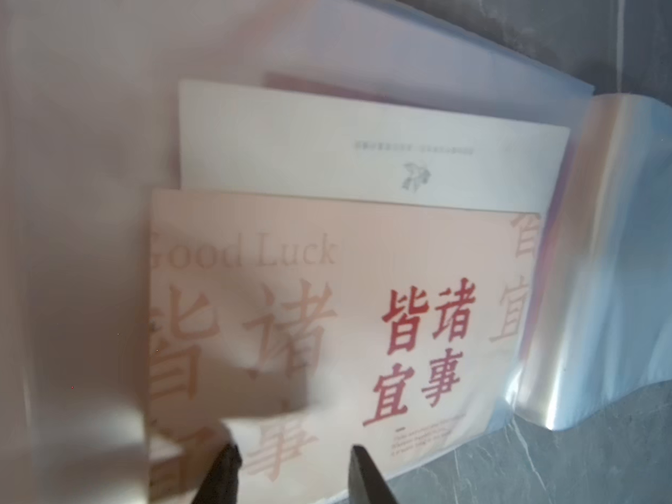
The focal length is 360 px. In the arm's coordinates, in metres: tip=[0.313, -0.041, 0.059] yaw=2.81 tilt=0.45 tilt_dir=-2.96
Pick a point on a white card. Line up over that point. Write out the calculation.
White card: pixel (371, 146)
Spot straight below the gripper: (277, 429)
Offset right in the picture ~ 0.027 m
Offset up in the picture ~ 0.077 m
Picture right, in the arm's axes = (cos(yaw), sin(yaw)) = (cos(2.81), sin(2.81)) = (-0.946, 0.326)
Picture up, in the arm's axes = (-sin(yaw), cos(yaw)) = (-0.326, -0.946)
Move = offset right * picture right + offset up * picture up = 0.027 * (-0.946, 0.326) + 0.077 * (-0.326, -0.946) = (-0.051, -0.064) m
New position = tip + move = (0.313, -0.041) + (-0.051, -0.064) = (0.262, -0.105) m
Length of the move = sqrt((-0.051)**2 + (-0.064)**2) = 0.082 m
Already lined up (within 0.02 m)? 0.082 >= 0.02, so no
